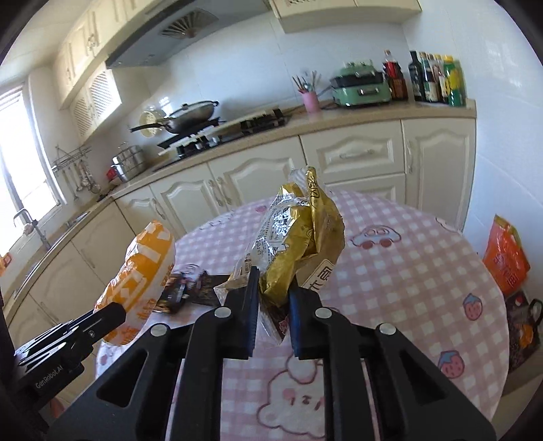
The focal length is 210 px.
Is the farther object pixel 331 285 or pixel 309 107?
pixel 309 107

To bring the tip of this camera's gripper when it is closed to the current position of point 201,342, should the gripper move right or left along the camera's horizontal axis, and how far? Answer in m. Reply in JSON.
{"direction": "left", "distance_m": 0.025}

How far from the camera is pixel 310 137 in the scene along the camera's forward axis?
74.0 cm

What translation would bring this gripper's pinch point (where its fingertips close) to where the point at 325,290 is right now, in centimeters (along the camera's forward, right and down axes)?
(9.8, 6.2, 4.4)

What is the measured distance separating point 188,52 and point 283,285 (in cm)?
163.9

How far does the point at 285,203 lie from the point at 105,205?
1.432m

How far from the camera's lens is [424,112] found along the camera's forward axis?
566 millimetres

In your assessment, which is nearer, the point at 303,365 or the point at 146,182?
the point at 303,365

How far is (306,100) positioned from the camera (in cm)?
100.7

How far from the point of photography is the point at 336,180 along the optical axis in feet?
2.698

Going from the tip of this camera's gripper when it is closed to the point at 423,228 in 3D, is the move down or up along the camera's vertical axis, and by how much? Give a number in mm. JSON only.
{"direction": "up", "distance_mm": 25}

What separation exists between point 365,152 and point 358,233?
57.9 cm

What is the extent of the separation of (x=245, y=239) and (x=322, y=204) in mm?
249

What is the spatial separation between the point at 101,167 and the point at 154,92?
882 mm

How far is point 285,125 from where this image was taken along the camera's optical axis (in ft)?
2.602

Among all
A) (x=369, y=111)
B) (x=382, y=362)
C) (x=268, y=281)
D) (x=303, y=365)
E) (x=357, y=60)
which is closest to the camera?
(x=382, y=362)

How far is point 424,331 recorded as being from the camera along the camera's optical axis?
5.41 inches

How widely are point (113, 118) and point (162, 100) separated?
0.460 m

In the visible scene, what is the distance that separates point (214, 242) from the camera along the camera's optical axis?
15.12 inches

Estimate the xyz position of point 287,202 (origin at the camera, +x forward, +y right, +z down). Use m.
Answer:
(0.144, 0.012, -0.012)

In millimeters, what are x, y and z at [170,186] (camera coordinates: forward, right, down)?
(987, -517, -177)

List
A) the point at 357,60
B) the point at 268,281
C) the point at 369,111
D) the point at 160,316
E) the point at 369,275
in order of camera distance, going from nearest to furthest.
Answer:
1. the point at 268,281
2. the point at 369,275
3. the point at 160,316
4. the point at 369,111
5. the point at 357,60

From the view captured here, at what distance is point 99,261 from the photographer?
3.141ft

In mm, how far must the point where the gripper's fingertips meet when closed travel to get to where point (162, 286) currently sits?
104

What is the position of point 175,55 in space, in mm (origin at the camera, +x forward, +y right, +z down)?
(1048, -693, -1199)

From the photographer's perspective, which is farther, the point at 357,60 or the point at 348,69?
the point at 357,60

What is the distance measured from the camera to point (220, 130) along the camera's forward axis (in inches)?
39.92
